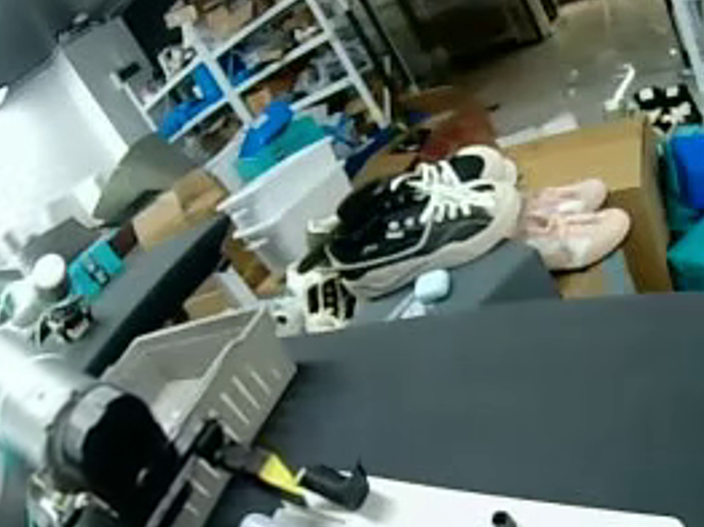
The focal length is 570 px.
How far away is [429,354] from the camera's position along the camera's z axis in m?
0.477

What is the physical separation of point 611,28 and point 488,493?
4989mm

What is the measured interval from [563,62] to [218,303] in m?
3.324

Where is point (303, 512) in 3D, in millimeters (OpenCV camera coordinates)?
(-42, 180, 390)

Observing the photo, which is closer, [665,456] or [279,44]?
[665,456]

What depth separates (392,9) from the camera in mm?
3580

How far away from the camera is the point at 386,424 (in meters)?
0.430

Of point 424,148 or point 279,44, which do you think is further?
point 279,44

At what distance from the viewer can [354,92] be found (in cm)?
385.2

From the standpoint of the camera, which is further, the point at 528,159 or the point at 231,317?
the point at 528,159

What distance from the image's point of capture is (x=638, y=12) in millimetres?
4173

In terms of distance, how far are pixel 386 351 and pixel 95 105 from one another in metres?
4.972

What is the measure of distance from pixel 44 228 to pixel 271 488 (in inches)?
179.55

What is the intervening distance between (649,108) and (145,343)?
57.43 inches

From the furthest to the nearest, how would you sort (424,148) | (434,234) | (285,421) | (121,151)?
(121,151) > (424,148) > (434,234) > (285,421)

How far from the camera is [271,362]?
568mm

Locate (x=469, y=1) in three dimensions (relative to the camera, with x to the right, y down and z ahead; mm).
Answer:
(920, -2538, 4903)

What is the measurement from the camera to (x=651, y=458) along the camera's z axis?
0.268 m

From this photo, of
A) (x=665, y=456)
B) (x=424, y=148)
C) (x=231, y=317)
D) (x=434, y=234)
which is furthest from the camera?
(x=424, y=148)

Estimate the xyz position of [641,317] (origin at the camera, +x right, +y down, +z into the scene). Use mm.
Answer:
(206, 33, 367)

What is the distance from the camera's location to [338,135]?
350.4cm

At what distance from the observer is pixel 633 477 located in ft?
0.870

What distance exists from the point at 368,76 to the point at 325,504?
3576mm
